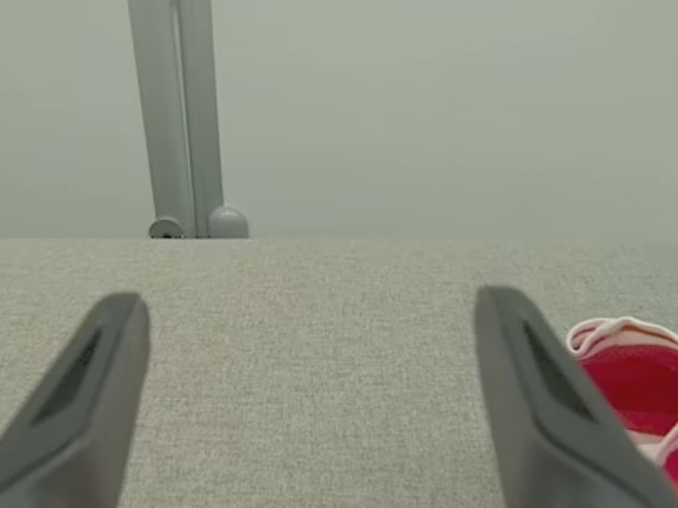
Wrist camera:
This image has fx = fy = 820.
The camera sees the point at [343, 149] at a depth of 802mm.
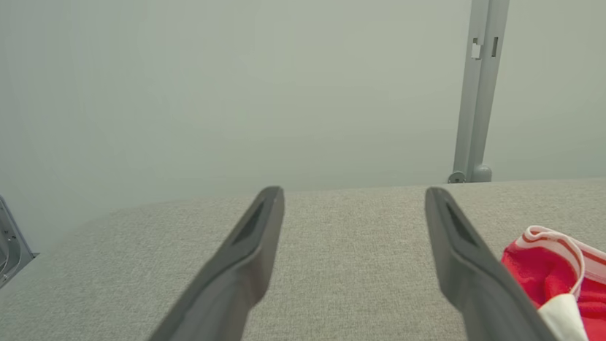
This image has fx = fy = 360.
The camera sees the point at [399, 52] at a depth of 632mm.
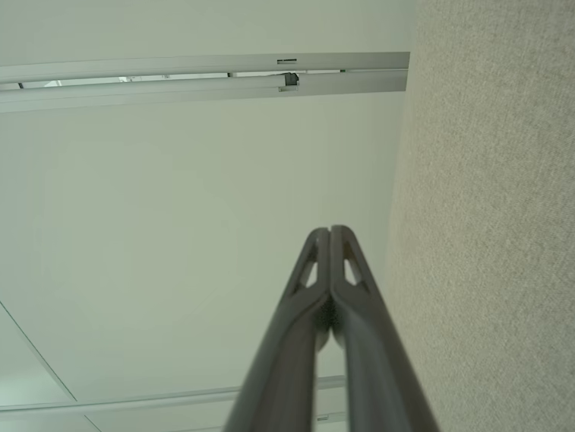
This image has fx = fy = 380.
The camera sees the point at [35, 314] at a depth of 1012mm.
